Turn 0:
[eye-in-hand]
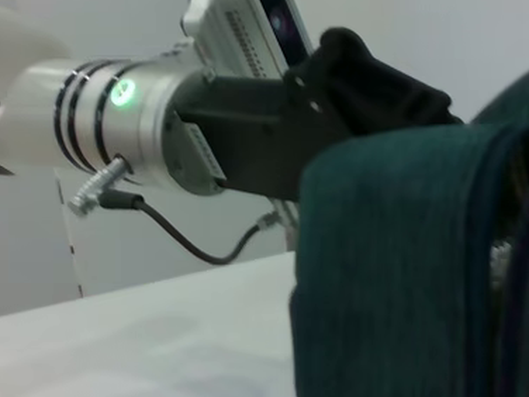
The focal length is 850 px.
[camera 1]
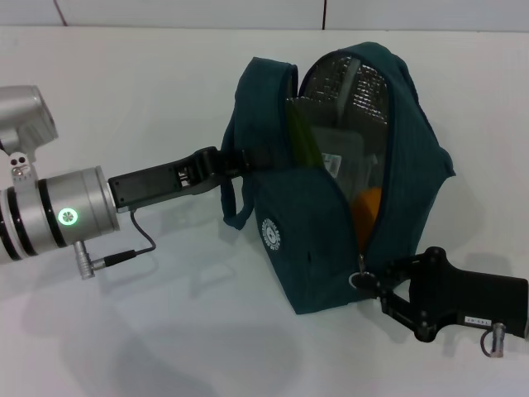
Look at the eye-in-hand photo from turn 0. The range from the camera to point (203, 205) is 1467 mm.
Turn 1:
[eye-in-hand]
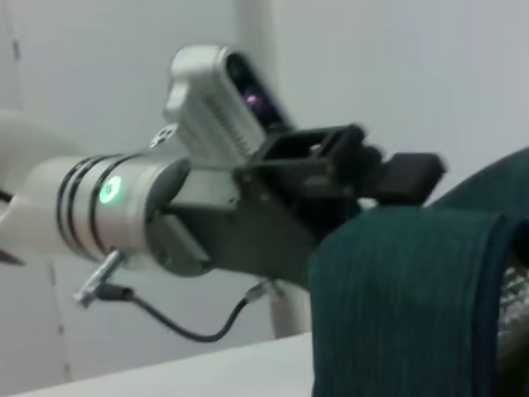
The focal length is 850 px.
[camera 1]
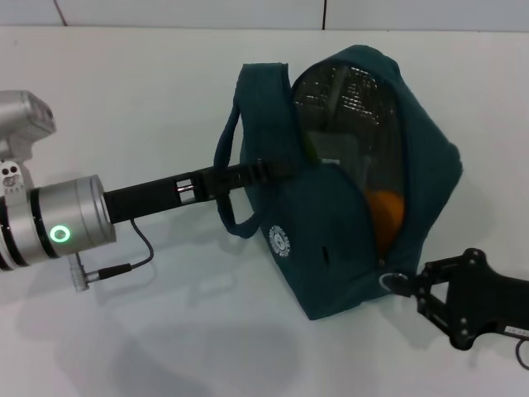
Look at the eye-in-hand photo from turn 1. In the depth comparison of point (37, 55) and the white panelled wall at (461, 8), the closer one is the white panelled wall at (461, 8).
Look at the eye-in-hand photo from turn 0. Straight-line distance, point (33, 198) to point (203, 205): 293 mm.
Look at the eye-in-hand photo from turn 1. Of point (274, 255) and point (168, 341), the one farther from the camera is point (168, 341).
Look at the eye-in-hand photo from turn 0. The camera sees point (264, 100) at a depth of 341 mm.
